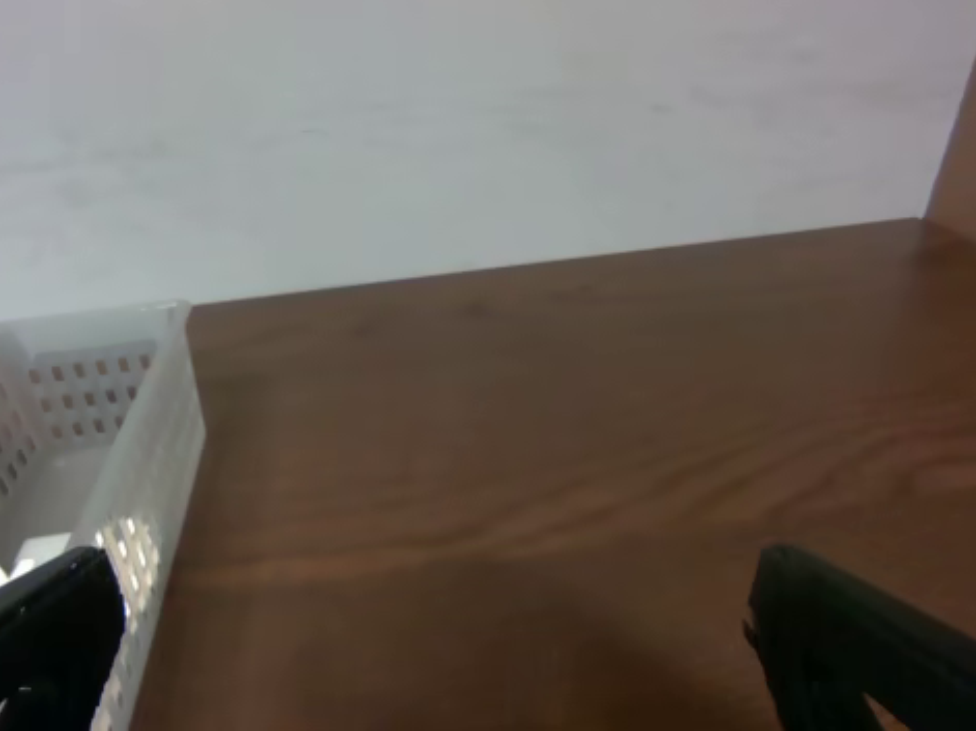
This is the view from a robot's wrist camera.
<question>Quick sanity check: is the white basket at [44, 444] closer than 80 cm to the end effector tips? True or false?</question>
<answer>true</answer>
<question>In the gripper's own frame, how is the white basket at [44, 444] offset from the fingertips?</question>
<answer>24.2 cm to the left / 15.6 cm down / 28.8 cm forward</answer>
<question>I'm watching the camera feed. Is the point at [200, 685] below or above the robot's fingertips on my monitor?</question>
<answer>below</answer>
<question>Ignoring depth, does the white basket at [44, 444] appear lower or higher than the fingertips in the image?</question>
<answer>higher</answer>
